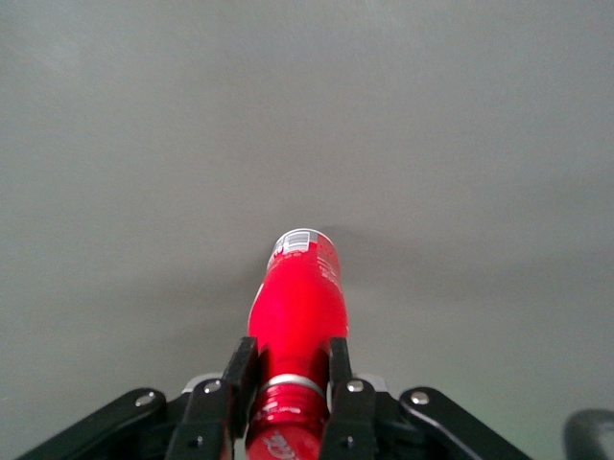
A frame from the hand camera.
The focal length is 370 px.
Locate the bottle with one point.
(297, 302)
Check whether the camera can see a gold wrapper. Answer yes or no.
no
How far from the spot at (500, 325) is the spot at (279, 149)? Tell me briefly.
Roughly 26.4 centimeters.
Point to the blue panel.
I don't see any blue panel in this image.
